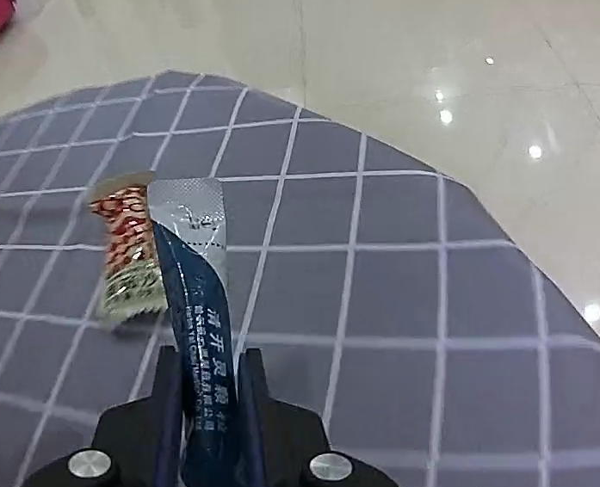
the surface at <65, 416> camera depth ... 16 centimetres.
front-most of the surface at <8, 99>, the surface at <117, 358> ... The surface at <117, 358>.
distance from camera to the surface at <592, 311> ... 86 centimetres.
